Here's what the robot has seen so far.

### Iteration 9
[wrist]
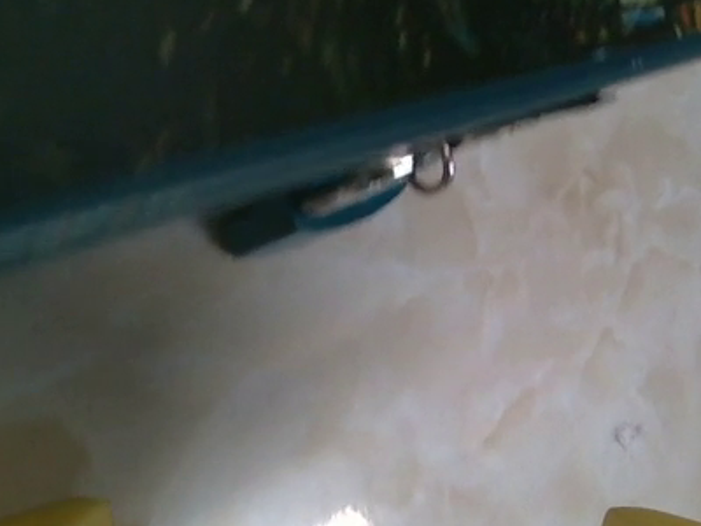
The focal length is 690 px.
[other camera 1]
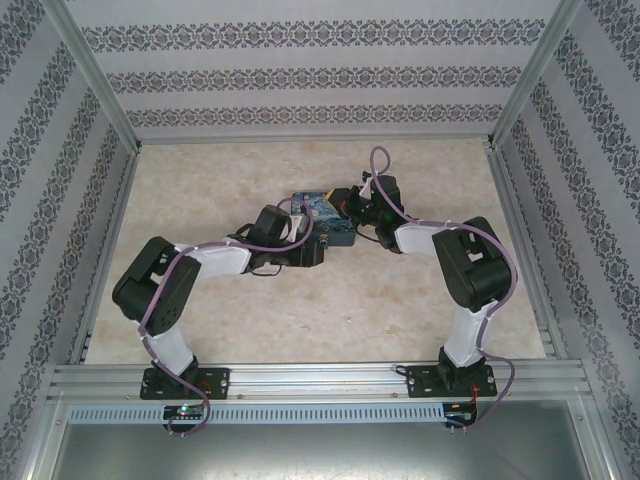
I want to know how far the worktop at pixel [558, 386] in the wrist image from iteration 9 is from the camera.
about 17.6cm


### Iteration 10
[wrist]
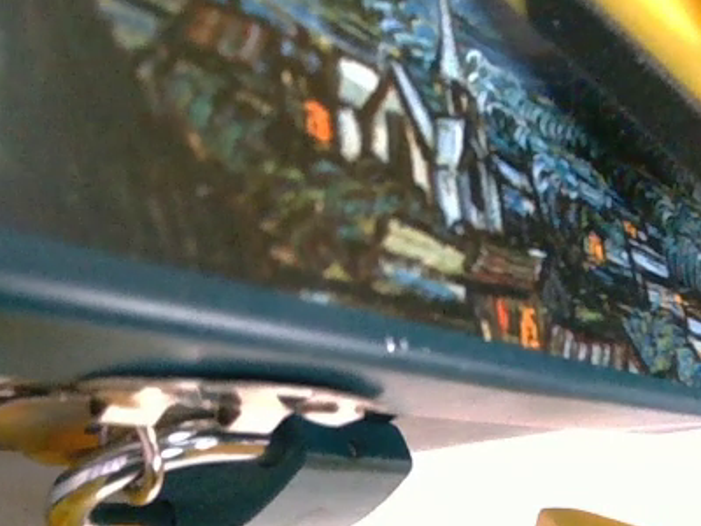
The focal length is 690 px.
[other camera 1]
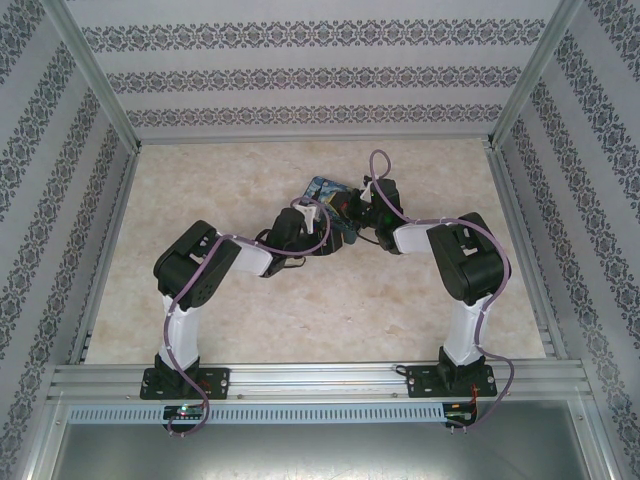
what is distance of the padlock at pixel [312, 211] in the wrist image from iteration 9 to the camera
about 10.4cm

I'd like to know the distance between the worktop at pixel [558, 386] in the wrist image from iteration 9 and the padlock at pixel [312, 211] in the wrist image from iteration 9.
about 10.1cm

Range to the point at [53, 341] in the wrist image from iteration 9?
about 10.7cm

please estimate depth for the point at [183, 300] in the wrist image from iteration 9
about 12.0cm

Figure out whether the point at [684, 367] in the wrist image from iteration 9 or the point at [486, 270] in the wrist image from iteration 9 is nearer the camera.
the point at [486, 270] in the wrist image from iteration 9

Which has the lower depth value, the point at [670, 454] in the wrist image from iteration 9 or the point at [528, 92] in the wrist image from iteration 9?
the point at [528, 92] in the wrist image from iteration 9

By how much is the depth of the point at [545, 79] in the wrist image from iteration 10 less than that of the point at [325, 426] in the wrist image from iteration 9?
6.1cm

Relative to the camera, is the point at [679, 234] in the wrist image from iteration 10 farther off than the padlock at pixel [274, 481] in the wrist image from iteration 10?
yes

